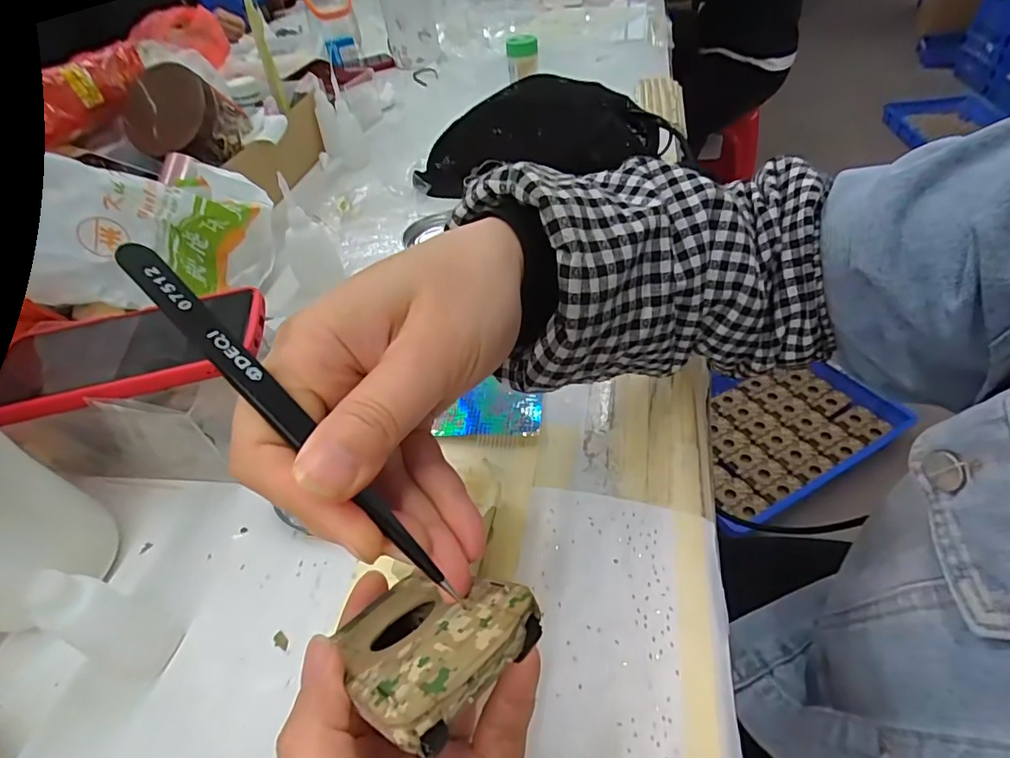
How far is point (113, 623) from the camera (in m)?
0.235
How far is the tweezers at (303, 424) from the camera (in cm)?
14.3
